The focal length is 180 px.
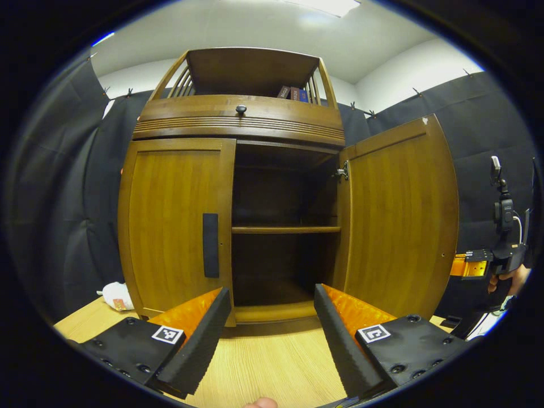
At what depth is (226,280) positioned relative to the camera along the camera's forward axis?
0.378 m

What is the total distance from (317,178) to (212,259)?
0.438m

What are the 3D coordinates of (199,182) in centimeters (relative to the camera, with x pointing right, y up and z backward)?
(-16.0, 5.4, -37.6)

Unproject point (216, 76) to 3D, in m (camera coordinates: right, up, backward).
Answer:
(-0.275, 0.723, -0.655)

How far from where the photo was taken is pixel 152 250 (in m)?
0.346

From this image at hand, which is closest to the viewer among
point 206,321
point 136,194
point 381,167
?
point 206,321

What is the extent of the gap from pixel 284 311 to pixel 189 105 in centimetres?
71.5

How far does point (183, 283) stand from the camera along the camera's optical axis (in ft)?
1.173

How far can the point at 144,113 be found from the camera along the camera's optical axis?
352 mm

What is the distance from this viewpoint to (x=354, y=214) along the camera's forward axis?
379mm

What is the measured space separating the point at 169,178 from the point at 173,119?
0.179 m

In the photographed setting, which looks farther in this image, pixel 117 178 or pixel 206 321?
pixel 117 178

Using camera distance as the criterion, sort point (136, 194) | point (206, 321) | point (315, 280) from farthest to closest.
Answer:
point (315, 280) → point (136, 194) → point (206, 321)

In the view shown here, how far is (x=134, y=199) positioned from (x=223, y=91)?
2.709 feet

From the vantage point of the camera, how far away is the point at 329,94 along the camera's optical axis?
0.463 m

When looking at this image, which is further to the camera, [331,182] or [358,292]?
[331,182]

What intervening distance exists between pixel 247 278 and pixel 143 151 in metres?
0.668

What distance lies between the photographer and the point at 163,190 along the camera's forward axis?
0.359m

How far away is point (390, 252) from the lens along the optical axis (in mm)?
269

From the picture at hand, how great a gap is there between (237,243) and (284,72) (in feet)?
2.954

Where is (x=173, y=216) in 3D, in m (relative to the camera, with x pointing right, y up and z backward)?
(-0.221, -0.032, -0.362)

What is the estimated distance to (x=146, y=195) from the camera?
349mm

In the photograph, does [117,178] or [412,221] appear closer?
[412,221]
